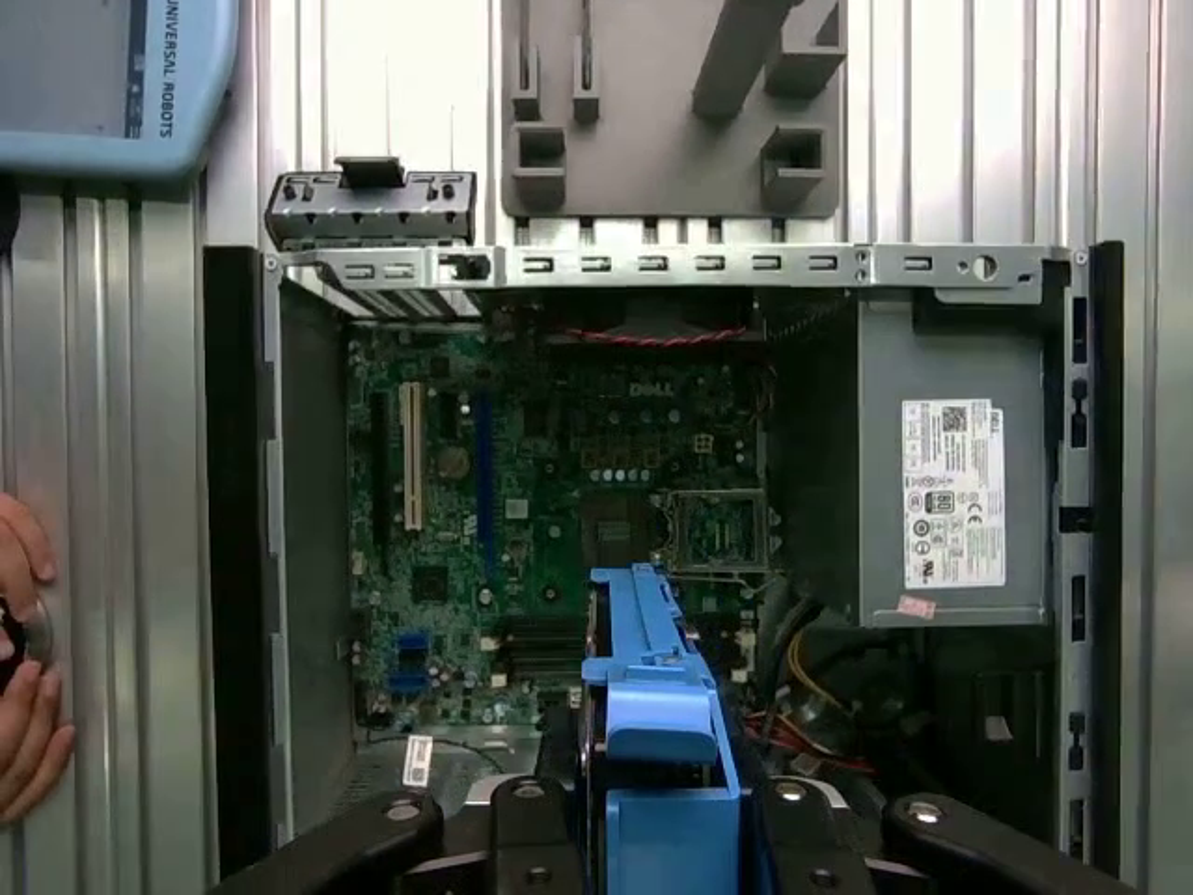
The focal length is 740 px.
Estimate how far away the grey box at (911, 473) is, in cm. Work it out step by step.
Physical size ~ 13.3 cm
Edges: (911, 301), (911, 625)
Size in the image = 625 - 301 = 324 px
Distance = focal length * physical size / size in the image = 740 * 13.3 / 324 = 30.4 cm
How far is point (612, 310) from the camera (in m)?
0.296
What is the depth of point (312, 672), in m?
0.351
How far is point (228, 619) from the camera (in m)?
0.282
